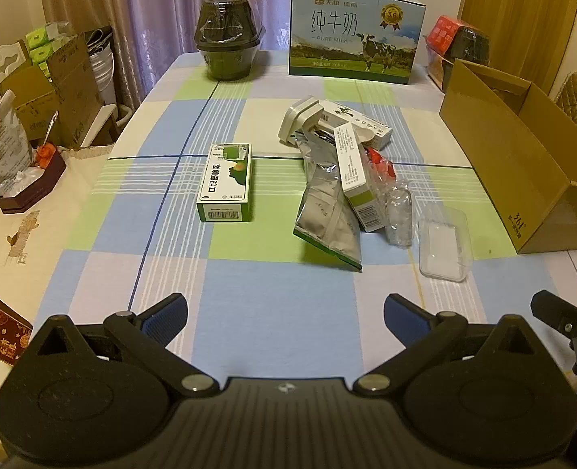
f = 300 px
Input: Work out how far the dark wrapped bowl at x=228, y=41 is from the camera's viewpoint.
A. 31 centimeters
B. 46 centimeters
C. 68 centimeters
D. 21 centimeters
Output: B.
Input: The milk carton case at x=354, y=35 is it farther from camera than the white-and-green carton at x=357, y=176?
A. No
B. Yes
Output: B.
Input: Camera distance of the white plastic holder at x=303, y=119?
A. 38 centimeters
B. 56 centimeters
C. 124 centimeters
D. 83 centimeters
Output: A.
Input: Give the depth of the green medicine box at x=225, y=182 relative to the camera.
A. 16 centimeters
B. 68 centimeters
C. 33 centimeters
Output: C.
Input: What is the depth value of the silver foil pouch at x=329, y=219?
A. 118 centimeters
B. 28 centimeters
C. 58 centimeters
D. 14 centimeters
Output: B.
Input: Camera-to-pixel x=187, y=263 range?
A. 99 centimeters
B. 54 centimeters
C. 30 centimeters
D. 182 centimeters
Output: C.
